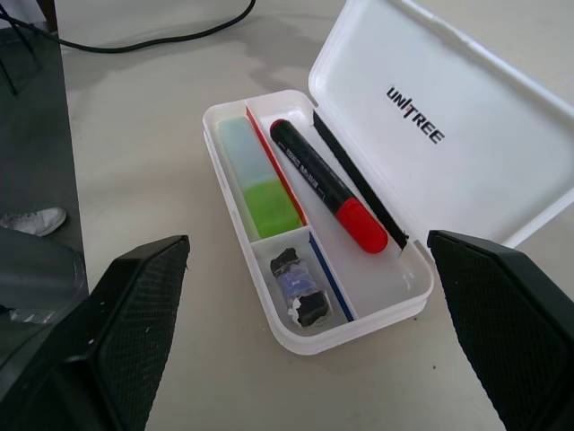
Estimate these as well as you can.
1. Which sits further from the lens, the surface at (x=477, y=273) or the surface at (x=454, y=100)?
surface at (x=454, y=100)
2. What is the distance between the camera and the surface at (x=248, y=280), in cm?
20.2
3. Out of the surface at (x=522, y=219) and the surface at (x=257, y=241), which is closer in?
surface at (x=522, y=219)
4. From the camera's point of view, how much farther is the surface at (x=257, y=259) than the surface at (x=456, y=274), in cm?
11.9
